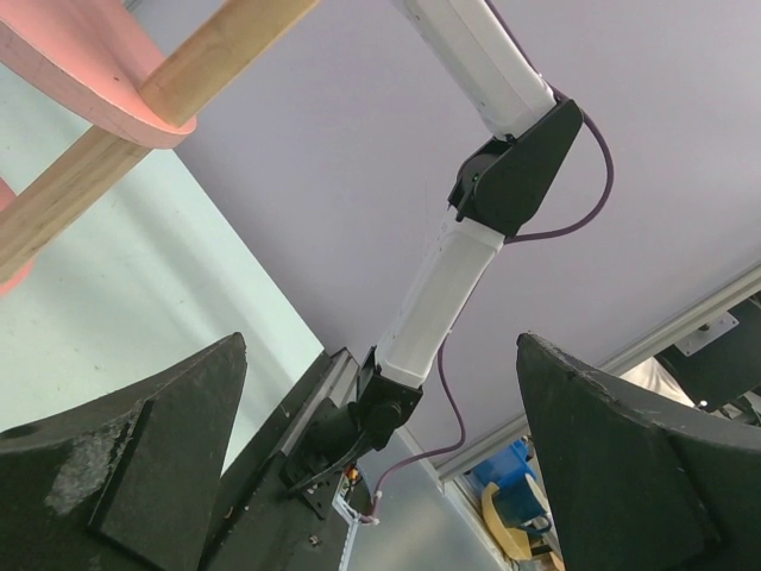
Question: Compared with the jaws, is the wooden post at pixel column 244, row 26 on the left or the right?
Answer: left

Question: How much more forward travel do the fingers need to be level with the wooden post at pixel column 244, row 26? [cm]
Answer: 17.6

